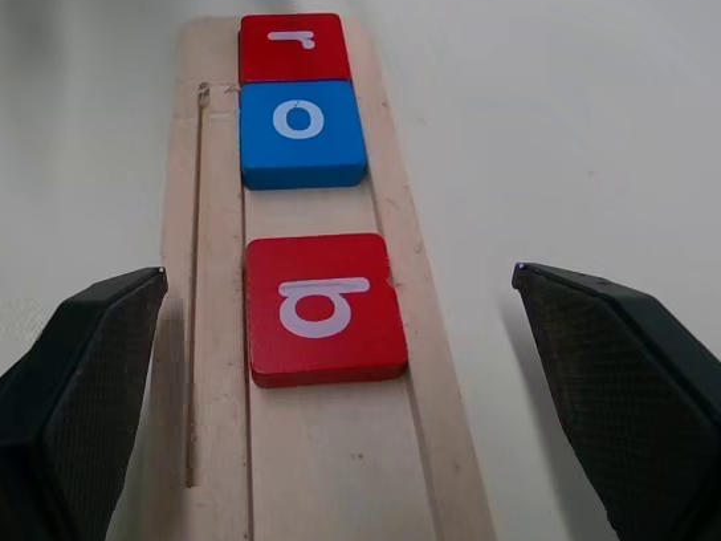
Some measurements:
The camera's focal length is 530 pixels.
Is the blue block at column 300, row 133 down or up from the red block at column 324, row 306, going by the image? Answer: up
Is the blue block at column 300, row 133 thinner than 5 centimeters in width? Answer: Yes
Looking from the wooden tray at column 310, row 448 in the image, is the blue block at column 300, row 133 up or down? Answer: up
